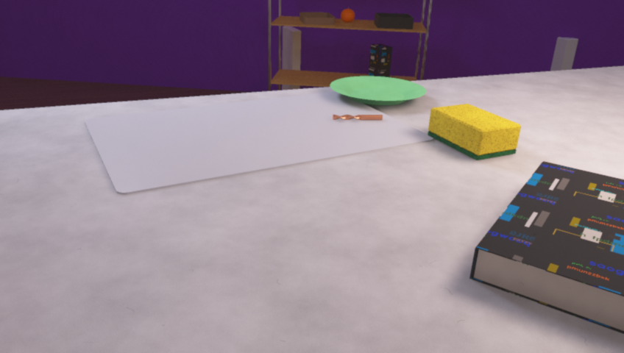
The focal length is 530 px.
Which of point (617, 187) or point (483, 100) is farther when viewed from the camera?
point (483, 100)

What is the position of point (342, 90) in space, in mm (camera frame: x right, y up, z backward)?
(50, 141, -873)

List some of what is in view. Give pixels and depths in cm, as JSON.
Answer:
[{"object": "plate", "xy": [377, 90], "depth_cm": 91.2}, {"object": "sponge", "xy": [474, 131], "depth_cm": 63.3}]

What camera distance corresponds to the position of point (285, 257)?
435mm

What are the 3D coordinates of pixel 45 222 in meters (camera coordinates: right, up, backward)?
(-0.237, -0.041, -0.474)

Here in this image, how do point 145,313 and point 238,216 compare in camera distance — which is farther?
point 238,216

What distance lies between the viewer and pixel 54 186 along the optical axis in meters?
0.541

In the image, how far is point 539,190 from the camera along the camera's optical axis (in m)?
0.502

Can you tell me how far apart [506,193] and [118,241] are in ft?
1.271

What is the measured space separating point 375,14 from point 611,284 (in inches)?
95.62

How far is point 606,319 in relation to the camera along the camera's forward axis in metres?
0.367

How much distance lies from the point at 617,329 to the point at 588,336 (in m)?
0.024

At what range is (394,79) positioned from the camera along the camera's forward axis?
0.936 m

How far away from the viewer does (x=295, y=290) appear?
0.394 meters

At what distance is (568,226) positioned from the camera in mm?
439

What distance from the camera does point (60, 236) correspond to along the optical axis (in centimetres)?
45.3

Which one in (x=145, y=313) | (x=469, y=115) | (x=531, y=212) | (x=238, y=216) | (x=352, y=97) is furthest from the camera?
(x=352, y=97)

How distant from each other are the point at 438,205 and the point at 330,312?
0.671 feet
